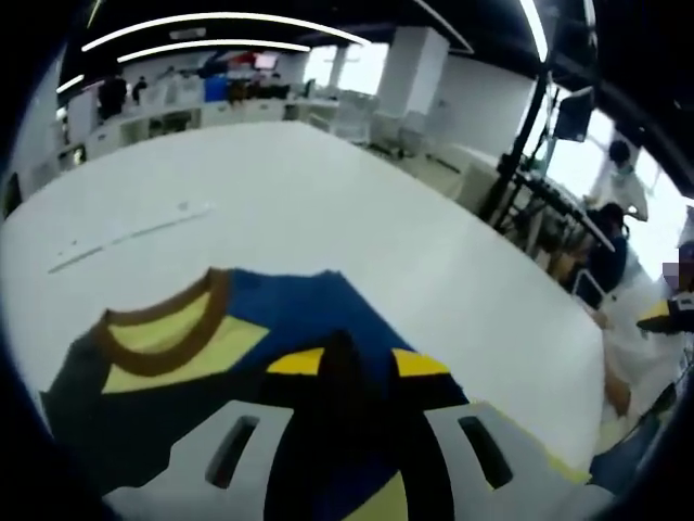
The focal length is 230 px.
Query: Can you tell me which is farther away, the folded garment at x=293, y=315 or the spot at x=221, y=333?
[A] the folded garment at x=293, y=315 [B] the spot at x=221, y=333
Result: [A] the folded garment at x=293, y=315
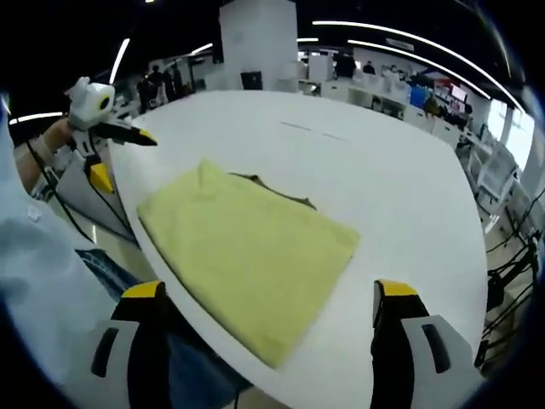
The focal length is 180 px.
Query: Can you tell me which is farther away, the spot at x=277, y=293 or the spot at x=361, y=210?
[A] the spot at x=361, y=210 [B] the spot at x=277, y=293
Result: [A] the spot at x=361, y=210
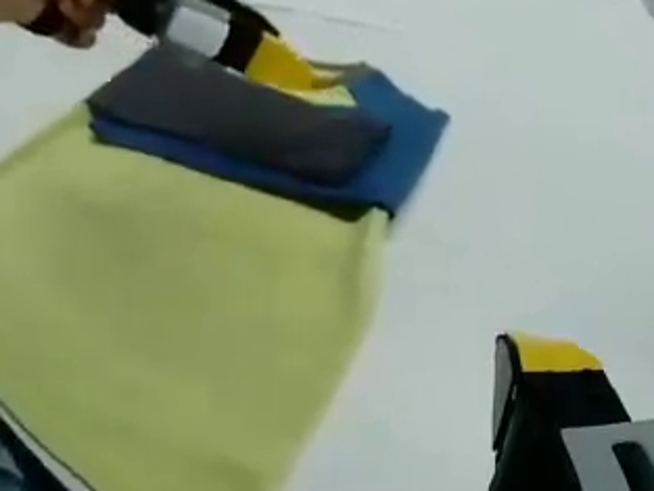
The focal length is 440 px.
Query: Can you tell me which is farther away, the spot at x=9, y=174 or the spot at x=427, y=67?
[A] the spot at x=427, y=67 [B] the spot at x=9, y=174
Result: [A] the spot at x=427, y=67
